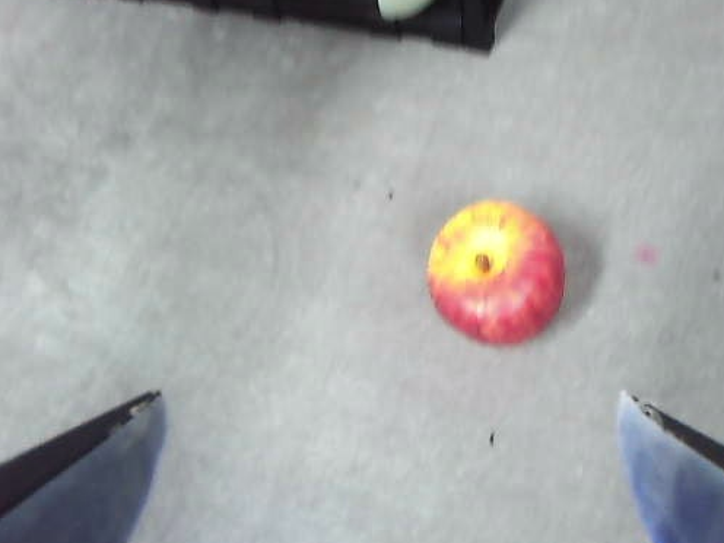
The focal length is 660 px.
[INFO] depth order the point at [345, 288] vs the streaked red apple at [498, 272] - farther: The point at [345, 288]
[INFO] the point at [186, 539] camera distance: 37.6 cm
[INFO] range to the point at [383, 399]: 37.4 cm
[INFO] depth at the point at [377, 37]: 47.4 cm
